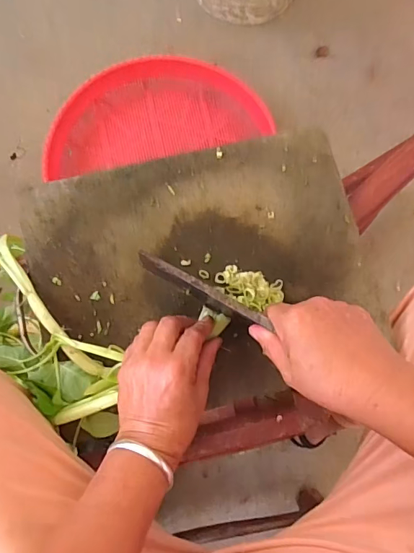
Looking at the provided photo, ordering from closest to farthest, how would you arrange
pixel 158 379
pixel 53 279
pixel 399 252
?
1. pixel 158 379
2. pixel 53 279
3. pixel 399 252

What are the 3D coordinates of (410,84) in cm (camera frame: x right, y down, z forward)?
(44.9, -42.2, 93.8)

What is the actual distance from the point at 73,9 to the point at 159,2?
20.5 cm

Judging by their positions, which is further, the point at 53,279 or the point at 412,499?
the point at 53,279

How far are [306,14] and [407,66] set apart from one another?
25.6cm

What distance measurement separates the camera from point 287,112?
3.003ft

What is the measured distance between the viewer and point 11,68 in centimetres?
96.5

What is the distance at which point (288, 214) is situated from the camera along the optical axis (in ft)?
1.547

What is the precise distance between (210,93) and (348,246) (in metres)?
0.592

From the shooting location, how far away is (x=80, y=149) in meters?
0.904

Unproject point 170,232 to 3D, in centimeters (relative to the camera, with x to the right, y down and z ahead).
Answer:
(-4.0, -4.9, 46.9)

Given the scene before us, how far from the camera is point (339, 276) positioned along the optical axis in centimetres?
45.9

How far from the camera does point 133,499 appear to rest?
320mm

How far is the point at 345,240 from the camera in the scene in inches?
18.43

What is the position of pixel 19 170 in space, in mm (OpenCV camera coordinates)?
(-400, -228, 910)

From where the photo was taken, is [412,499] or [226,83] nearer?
[412,499]

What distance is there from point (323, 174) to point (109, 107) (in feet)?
2.013

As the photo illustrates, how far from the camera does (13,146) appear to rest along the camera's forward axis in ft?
3.045

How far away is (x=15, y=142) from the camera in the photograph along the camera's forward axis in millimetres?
931

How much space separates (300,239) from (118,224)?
201 mm

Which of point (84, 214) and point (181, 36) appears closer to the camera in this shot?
point (84, 214)

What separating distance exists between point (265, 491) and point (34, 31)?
1102mm

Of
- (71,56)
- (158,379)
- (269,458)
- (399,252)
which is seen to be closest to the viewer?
(158,379)
